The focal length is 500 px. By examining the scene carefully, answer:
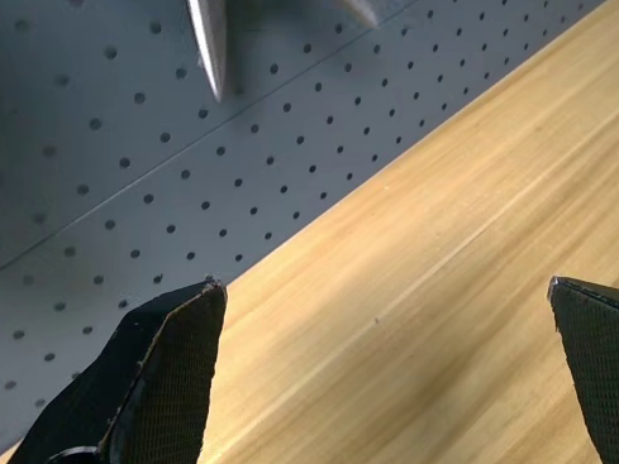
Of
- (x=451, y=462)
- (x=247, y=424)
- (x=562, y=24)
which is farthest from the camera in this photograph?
(x=562, y=24)

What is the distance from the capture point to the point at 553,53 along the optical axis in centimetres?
40.4

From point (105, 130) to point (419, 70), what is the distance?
0.224 m

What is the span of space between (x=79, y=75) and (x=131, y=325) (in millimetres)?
205

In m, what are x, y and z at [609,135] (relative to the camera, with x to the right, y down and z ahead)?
(0.204, -0.066, 0.328)

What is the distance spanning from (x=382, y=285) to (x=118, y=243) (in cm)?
15.8

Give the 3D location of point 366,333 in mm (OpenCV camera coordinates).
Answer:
(33, 58, 282)

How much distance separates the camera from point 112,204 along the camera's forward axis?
0.934 feet

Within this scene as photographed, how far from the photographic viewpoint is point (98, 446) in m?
0.057

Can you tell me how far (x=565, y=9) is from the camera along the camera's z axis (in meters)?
0.427

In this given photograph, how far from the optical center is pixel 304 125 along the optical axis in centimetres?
33.4

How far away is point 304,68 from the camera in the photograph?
31.1cm

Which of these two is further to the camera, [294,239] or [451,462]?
[294,239]

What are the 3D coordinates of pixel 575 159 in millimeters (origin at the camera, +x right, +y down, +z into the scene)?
(177, -48, 322)

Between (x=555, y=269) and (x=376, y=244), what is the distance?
110 millimetres

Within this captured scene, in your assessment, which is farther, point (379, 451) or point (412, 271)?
point (412, 271)

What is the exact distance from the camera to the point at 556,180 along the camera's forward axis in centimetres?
31.5

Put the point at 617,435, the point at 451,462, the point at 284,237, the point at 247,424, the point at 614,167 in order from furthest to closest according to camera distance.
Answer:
the point at 284,237 → the point at 614,167 → the point at 247,424 → the point at 451,462 → the point at 617,435

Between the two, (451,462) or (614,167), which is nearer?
(451,462)

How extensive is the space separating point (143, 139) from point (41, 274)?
9.4 centimetres

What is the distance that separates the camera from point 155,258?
1.042 feet

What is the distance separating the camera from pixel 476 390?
0.783ft

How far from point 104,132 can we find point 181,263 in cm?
10.1
